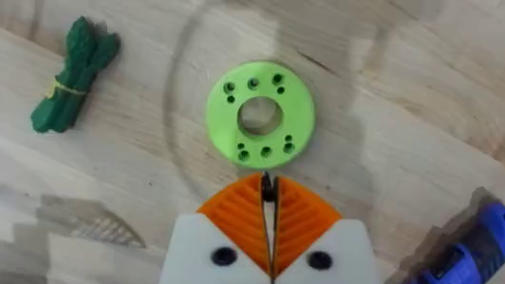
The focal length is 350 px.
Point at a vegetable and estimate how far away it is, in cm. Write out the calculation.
Position in the image: (71, 73)
Edge pixels: (43, 132), (103, 25)
Apparent size = sqrt((103 - 43)^2 + (132 - 25)^2) = 123 px
True size: about 9.8 cm
Depth = focal length * true size / apparent size = 350 * 9.8 / 123 = 27.9 cm
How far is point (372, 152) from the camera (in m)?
0.311
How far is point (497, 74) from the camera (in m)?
0.286
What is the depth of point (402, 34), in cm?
27.5
